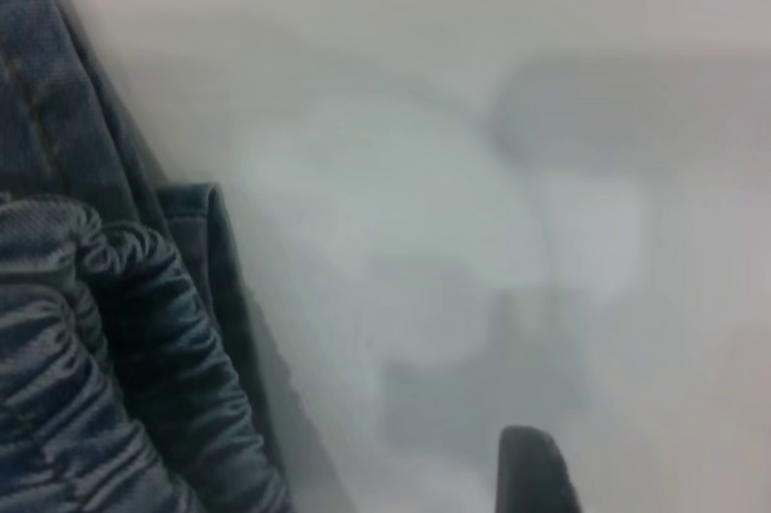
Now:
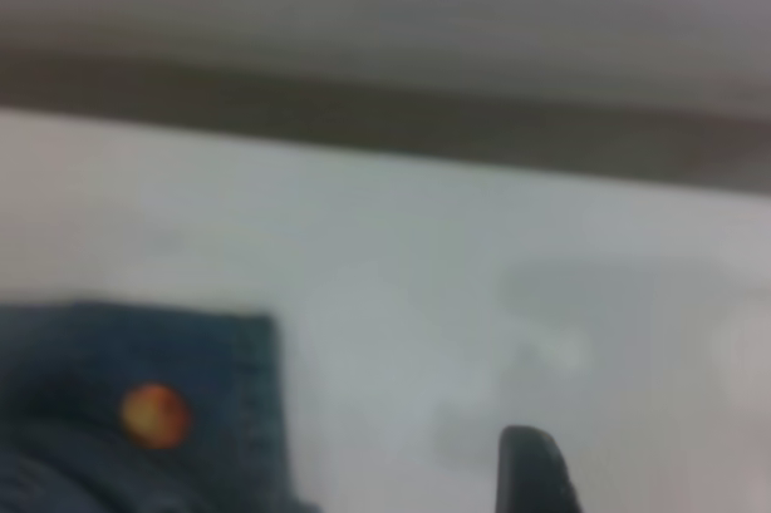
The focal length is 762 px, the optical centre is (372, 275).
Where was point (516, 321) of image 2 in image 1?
[594, 146]
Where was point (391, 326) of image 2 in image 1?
[374, 159]
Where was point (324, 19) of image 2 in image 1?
out of view
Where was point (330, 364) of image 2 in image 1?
[273, 225]
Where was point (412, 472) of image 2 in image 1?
[412, 398]
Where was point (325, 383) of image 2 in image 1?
[265, 257]
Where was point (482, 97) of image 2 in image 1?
out of view
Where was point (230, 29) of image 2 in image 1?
out of view
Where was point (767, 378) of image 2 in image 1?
out of view
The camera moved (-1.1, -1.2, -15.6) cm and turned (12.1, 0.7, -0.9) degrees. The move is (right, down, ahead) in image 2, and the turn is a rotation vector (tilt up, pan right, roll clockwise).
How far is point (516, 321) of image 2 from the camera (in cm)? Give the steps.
In image 1: (594, 146)
Lens distortion: small
Without the rotation = (594, 146) rotated by (-12.1, -0.7, 0.9) degrees = (582, 312)
Shift in x = 582 − 516 = 66 px
Pixels from centre = 582 − 372 = 210 px
Depth = (focal length × move right − pixels from centre × move ahead) ÷ shift = (762 × (-1.1) − 210 × (-15.6)) ÷ 66 = (-838.2 − (-3276)) ÷ 66 = 2437.8 ÷ 66 = 36.9 cm
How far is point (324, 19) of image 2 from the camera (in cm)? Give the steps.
In image 1: out of view, so can't triangulate
Depth ≈ 39.8 cm
